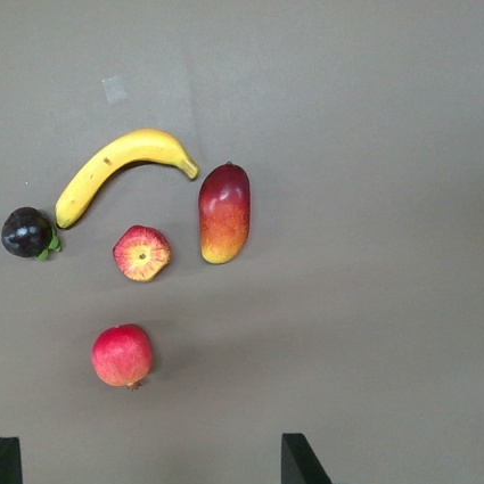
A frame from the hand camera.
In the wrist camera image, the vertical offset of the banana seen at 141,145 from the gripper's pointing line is 18.8 centimeters up.
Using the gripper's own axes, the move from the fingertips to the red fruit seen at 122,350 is 6.5 centimeters left, 6.1 centimeters down and 38.4 centimeters forward.
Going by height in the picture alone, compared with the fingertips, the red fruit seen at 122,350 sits higher.
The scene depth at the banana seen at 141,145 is 52.2 centimeters.
